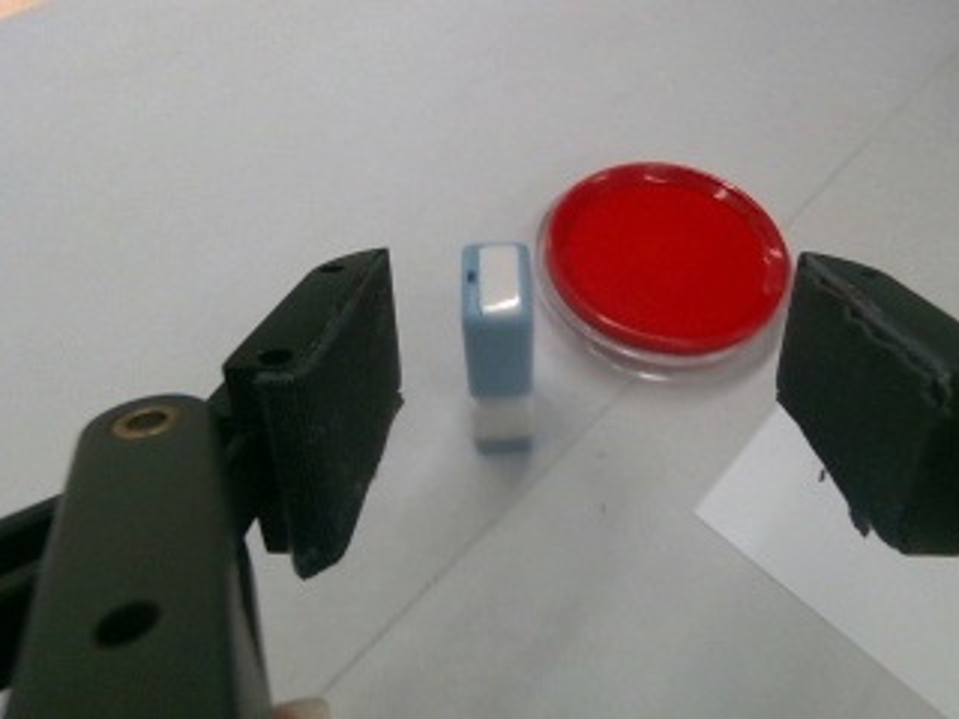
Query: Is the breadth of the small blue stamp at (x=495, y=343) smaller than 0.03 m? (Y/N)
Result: Y
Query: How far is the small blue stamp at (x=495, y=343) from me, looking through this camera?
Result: 0.151 m
